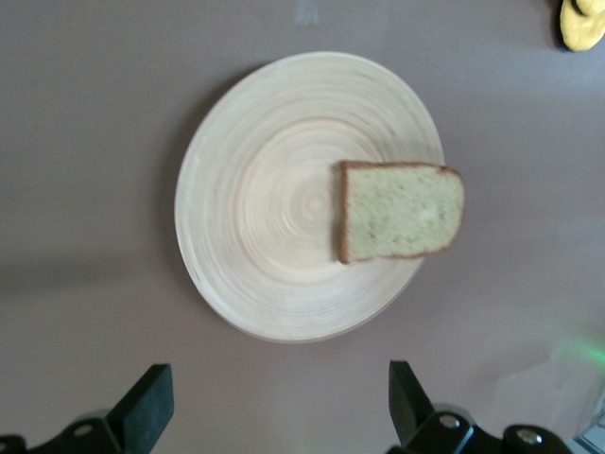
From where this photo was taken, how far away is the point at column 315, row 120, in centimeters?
36.3 cm
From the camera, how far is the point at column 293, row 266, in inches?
16.2 in
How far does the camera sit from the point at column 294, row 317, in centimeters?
41.8 cm
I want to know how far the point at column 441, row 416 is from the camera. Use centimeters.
10.6 cm
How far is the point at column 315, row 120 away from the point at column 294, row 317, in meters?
0.216 m
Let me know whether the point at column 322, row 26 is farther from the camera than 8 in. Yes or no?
Yes
